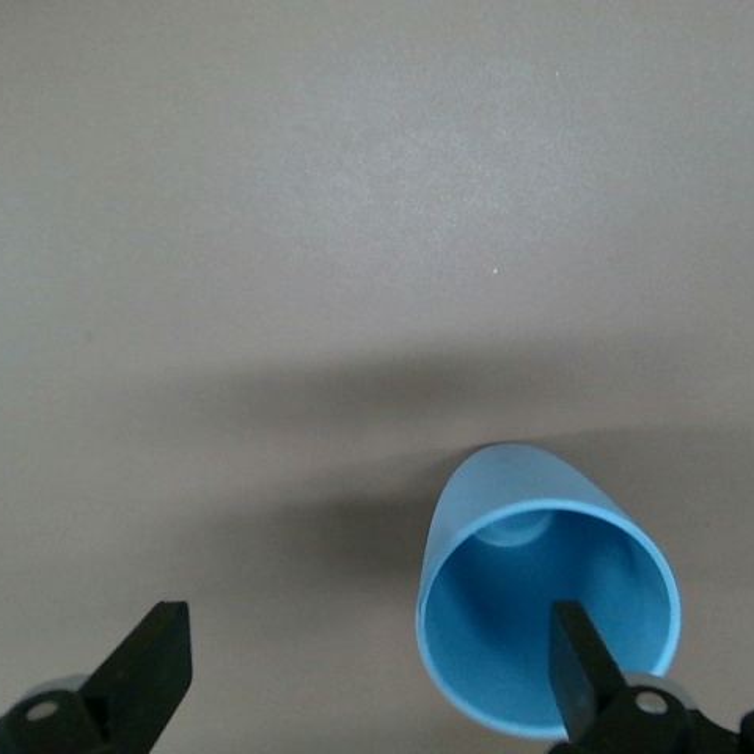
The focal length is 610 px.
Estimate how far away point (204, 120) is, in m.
0.255
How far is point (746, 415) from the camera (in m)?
0.274
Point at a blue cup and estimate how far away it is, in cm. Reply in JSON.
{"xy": [525, 534], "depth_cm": 28.4}
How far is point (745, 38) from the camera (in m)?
0.246
